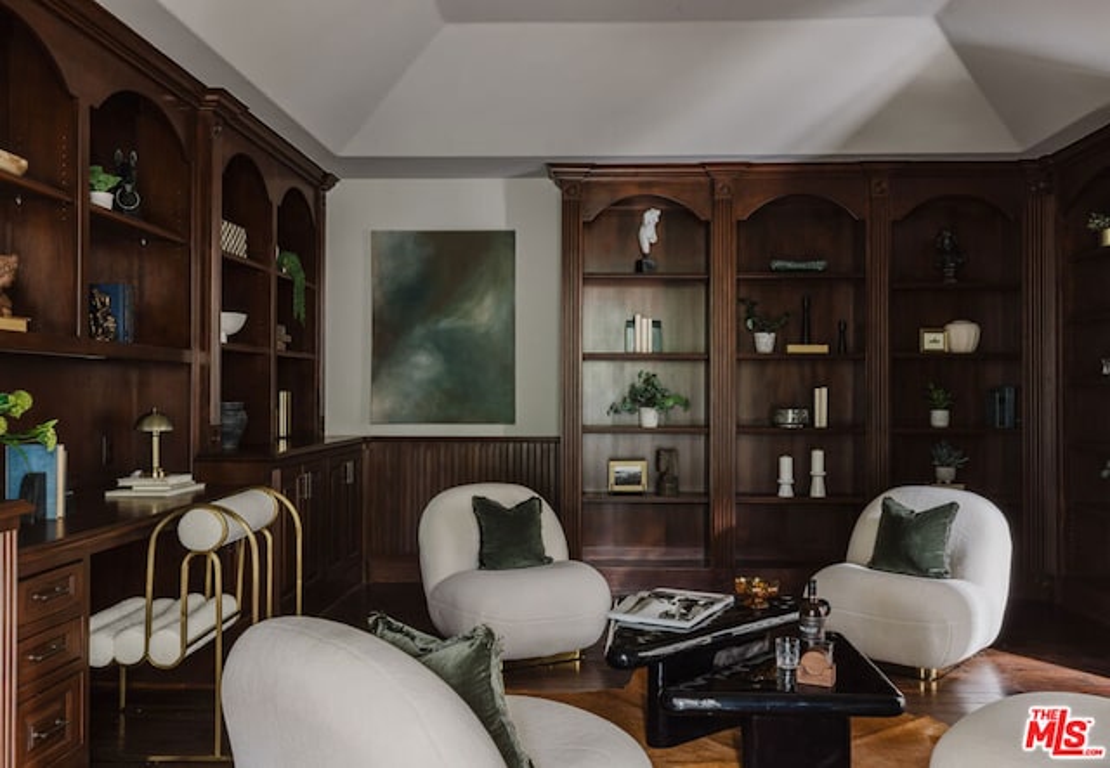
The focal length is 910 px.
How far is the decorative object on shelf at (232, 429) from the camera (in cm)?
477.5
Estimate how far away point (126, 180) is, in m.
4.047
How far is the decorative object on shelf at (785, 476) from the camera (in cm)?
600.8
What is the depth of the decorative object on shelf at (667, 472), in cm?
606.6
